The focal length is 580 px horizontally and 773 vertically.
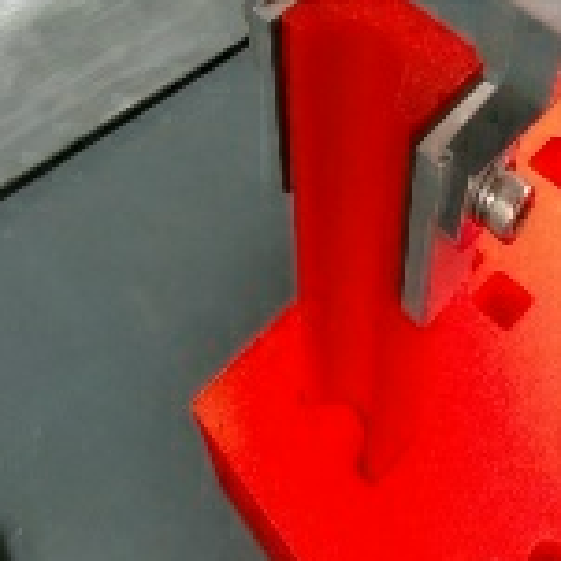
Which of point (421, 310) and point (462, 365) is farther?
point (462, 365)

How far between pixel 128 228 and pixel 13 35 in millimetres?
123

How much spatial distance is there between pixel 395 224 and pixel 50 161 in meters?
0.307

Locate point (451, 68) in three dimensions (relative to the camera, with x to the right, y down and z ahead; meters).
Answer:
(0.037, -0.034, 0.123)

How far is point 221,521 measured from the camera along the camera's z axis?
25.0cm

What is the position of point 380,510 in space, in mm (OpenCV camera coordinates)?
(34, 58, 190)

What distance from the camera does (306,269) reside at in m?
0.175

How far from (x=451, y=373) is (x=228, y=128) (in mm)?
226

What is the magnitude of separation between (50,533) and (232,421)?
10.3cm

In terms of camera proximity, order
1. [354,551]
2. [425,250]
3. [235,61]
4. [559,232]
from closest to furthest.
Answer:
1. [425,250]
2. [354,551]
3. [559,232]
4. [235,61]

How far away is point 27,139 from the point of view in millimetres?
382

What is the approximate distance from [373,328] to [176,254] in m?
0.192

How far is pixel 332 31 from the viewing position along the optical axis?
0.133 m

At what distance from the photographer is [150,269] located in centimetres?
33.4

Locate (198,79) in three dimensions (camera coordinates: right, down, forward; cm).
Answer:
(-5.6, -10.5, 42.2)

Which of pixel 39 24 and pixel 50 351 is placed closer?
pixel 50 351

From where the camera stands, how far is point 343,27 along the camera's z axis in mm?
132

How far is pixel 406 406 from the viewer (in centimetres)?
18.8

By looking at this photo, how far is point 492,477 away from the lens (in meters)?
0.189

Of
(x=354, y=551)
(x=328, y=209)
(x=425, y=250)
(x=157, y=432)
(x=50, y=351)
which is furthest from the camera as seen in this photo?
(x=50, y=351)

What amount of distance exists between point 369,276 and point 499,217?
1.87 inches

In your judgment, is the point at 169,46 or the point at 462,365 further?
the point at 169,46

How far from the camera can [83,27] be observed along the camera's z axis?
39.6 cm
